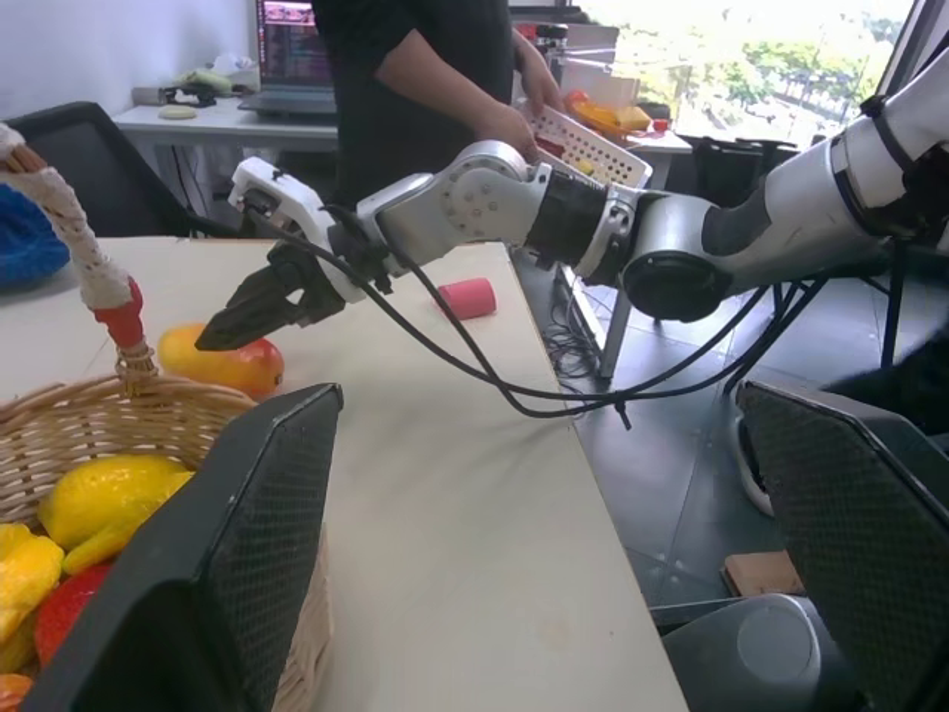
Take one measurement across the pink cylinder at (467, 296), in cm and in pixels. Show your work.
Real size ≈ 4.0 cm
Endpoints: (464, 281), (472, 318)
Size in the image = √((472 - 464)² + (318 - 281)²) = 38 px
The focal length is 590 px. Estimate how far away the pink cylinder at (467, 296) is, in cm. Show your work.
Distance from the camera = focal length × real size / size in the image = 590 × 4.0 / 38 = 62.1 cm
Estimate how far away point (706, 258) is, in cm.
36.0
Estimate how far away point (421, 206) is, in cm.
38.6
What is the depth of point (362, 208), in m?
0.394
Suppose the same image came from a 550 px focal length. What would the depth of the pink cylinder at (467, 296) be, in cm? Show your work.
Distance from the camera = focal length × real size / size in the image = 550 × 4.0 / 38 = 57.9 cm
